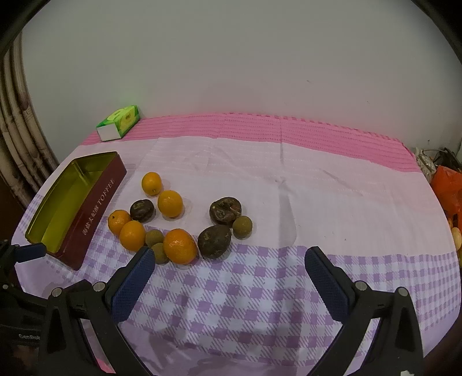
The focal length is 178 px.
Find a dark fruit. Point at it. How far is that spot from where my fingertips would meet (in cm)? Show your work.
Where the fingertips would meet: at (231, 245), depth ≈ 12.9 cm
Dark fruit: at (214, 241), depth ≈ 19.0 cm
Forward = object depth − fingertip depth = 19.0 − 12.9 = 6.1 cm
Right of the fingertips ≈ -1.8 cm
Down from the fingertips ≈ 1.2 cm
Total distance = √(forward² + right² + down²) = √(6.1² + (-1.8)² + 1.2²) = 6.5 cm
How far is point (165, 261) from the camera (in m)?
0.20
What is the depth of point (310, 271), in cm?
9.2
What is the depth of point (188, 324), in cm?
15.0
